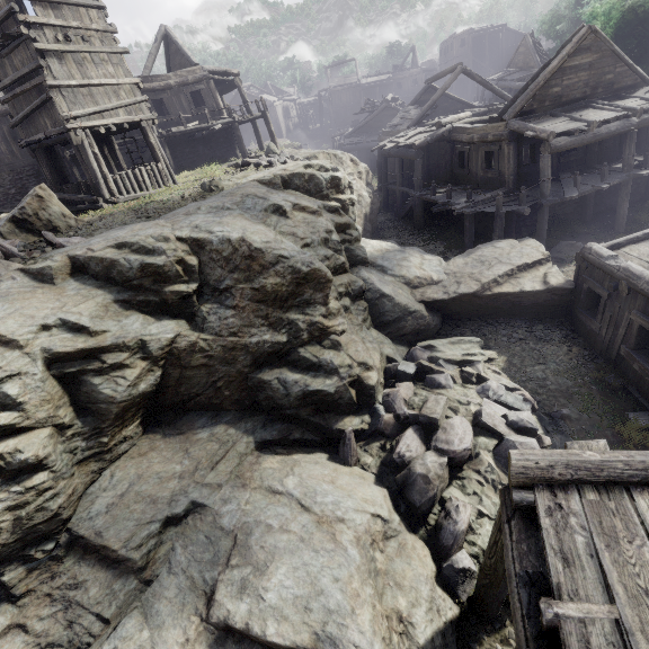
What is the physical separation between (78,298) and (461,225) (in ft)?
67.6

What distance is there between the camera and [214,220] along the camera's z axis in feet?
29.9

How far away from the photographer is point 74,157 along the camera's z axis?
18511mm

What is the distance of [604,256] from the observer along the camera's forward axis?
35.8 ft

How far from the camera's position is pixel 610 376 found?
10.7 m

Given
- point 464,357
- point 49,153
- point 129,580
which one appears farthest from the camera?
point 49,153

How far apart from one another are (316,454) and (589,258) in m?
10.3

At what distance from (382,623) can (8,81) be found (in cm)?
1922

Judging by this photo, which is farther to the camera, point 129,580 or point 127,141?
point 127,141

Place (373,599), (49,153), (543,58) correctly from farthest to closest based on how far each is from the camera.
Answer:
(543,58) > (49,153) > (373,599)

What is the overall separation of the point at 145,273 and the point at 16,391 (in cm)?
319

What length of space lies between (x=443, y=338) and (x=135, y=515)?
10.8 m

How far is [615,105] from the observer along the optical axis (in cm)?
1642

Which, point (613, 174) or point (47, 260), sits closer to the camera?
point (47, 260)

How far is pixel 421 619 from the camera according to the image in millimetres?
6058

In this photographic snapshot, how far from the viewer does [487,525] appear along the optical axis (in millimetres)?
7512

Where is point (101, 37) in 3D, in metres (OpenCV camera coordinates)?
(-8.33, -10.74, 12.95)

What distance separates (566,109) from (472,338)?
525 inches

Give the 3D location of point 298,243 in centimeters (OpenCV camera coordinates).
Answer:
(-79, -238, 1047)

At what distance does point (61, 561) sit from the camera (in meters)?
6.53

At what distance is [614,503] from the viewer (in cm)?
373

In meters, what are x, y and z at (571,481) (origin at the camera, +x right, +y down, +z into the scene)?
(2.66, 1.69, 4.01)

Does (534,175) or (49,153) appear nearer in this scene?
(49,153)
